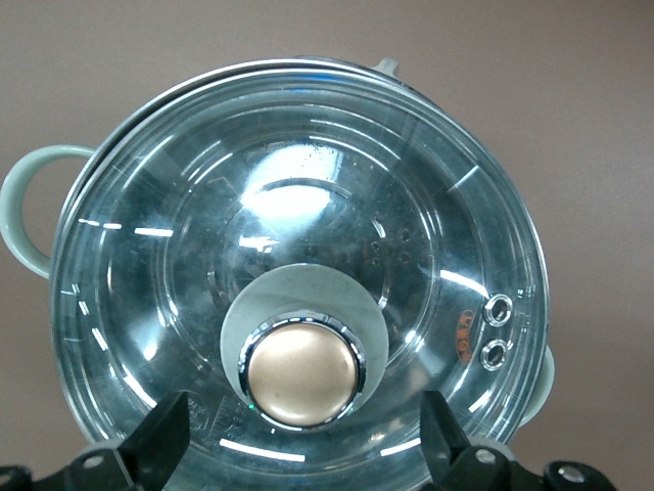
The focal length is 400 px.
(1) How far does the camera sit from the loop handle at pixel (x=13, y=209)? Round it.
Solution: 0.20 m
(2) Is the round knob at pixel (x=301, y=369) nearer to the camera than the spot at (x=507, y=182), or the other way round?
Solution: the round knob at pixel (x=301, y=369)
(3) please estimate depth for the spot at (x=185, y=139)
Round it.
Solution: 0.19 m
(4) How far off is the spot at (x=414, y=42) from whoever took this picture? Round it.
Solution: 0.31 m
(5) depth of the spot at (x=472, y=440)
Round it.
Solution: 0.20 m
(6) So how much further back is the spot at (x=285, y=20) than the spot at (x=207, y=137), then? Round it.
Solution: 0.10 m
